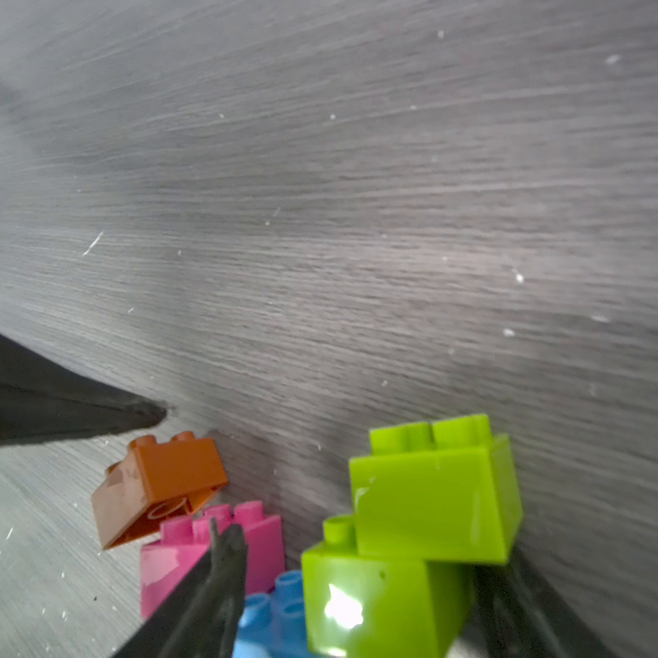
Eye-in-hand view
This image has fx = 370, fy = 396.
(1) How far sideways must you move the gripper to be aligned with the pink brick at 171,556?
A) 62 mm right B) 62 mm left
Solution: B
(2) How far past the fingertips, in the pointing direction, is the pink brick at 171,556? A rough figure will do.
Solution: 8 mm
